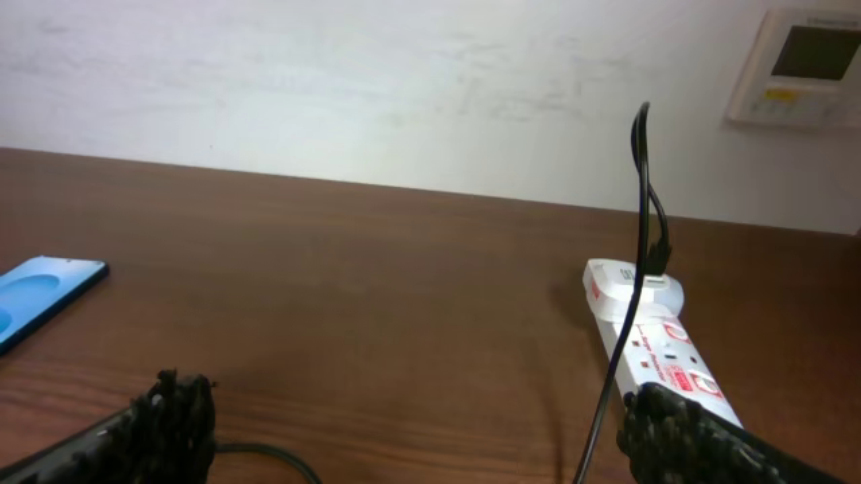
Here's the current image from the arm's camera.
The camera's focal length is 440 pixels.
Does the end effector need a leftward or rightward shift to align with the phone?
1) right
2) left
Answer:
2) left
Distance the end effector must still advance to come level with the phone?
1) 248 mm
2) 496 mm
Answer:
1) 248 mm
